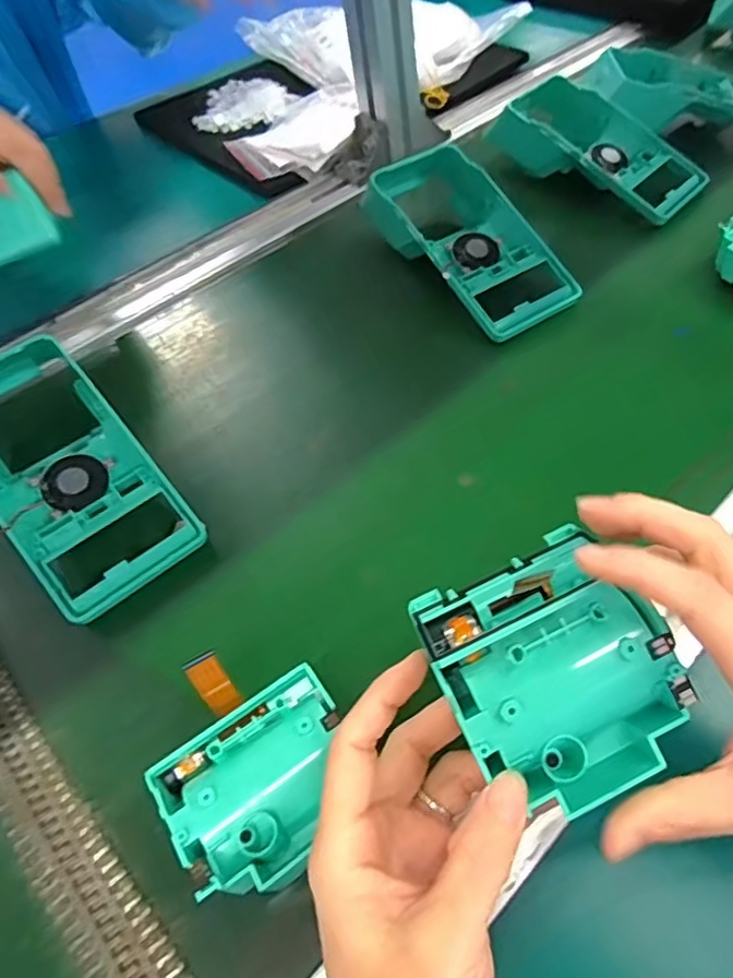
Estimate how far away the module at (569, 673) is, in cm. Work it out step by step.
Endpoints: (511, 560), (624, 793)
True size ~ 8.7 cm
Size in the image = sqrt((624 - 511)**2 + (793 - 560)**2) = 259 px
Focal length ~ 630 px
Distance = focal length * true size / size in the image = 630 * 8.7 / 259 = 21.2 cm
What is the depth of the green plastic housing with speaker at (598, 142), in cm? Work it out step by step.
Endpoints: (512, 100), (678, 213)
True size ~ 17.1 cm
Size in the image = sqrt((678 - 512)**2 + (213 - 100)**2) = 201 px
Distance = focal length * true size / size in the image = 630 * 17.1 / 201 = 53.6 cm
